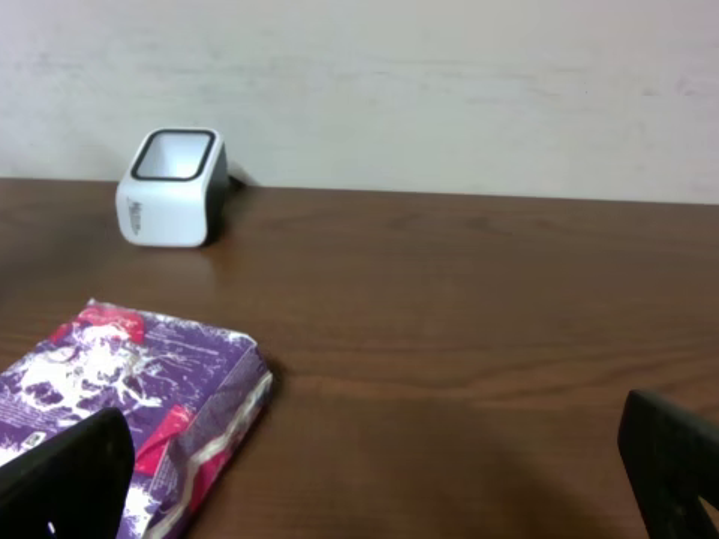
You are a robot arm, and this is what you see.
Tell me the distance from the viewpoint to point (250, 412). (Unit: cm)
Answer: 28.8 centimetres
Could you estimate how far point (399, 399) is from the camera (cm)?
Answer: 32.3 centimetres
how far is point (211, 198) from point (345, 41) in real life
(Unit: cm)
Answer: 22.4 centimetres
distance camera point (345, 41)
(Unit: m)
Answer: 0.525 metres
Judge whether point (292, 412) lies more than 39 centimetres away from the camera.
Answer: no
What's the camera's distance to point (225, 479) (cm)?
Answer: 27.2 centimetres
